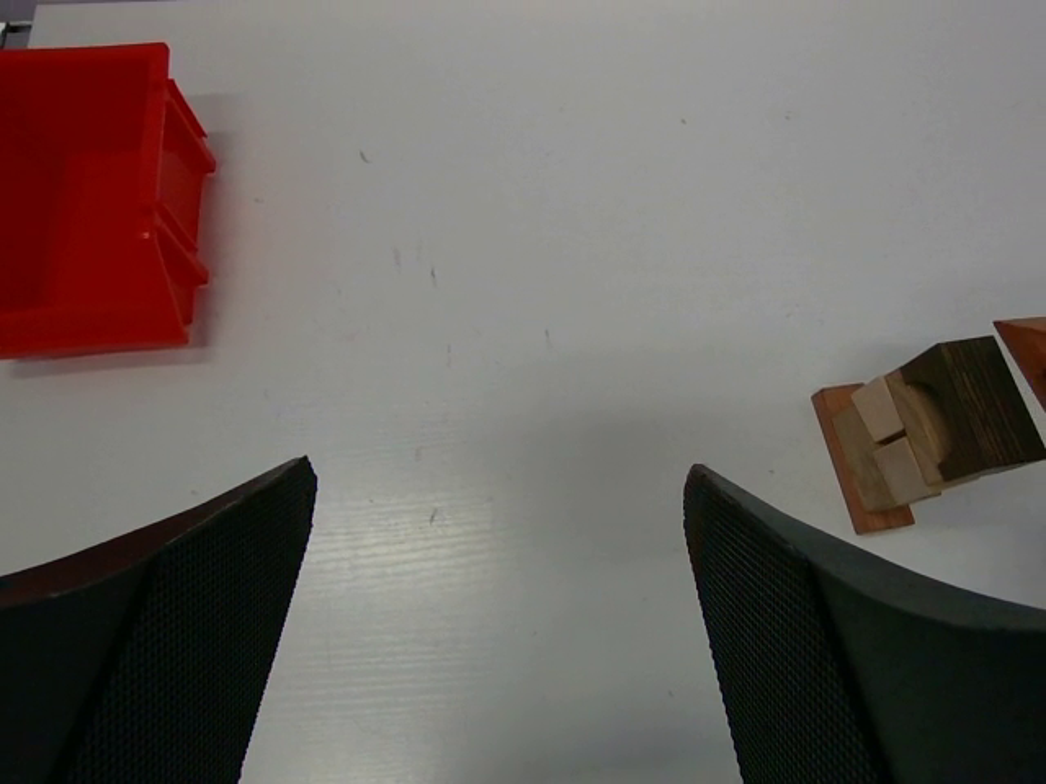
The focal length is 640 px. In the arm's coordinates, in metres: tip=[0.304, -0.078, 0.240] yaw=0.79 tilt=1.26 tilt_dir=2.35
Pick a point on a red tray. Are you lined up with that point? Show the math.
Red tray: at (82, 196)
Spot straight below the gripper: (499, 578)
Gap right in the picture ≈ -0.294 m
Gap up in the picture ≈ 0.246 m
Picture right, in the arm's axes = (cos(yaw), sin(yaw)) = (cos(0.79), sin(0.79)) = (0.704, 0.710)
Picture up, in the arm's axes = (-sin(yaw), cos(yaw)) = (-0.710, 0.704)
Move = gap right · picture right + gap up · picture up = -0.294 · (0.704, 0.710) + 0.246 · (-0.710, 0.704) = (-0.382, -0.036) m
Target = tip + move = (0.304, -0.078) + (-0.382, -0.036) = (-0.078, -0.114) m
Length of the move = √((-0.382)² + (-0.036)²) = 0.384 m
Lined up (within 0.02 m)? 0.384 ≥ 0.02, so no
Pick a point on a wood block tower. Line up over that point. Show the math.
Wood block tower: at (924, 433)
Spot straight below the gripper: (499, 578)
Gap right in the picture ≈ 0.205 m
Gap up in the picture ≈ 0.062 m
Picture right, in the arm's axes = (cos(yaw), sin(yaw)) = (cos(0.79), sin(0.79)) = (0.704, 0.710)
Picture up, in the arm's axes = (-sin(yaw), cos(yaw)) = (-0.710, 0.704)
Move = gap right · picture right + gap up · picture up = 0.205 · (0.704, 0.710) + 0.062 · (-0.710, 0.704) = (0.100, 0.189) m
Target = tip + move = (0.304, -0.078) + (0.100, 0.189) = (0.404, 0.111) m
Length of the move = √(0.100² + 0.189²) = 0.214 m
Lined up before the move (within 0.02 m)? 0.214 ≥ 0.02, so no
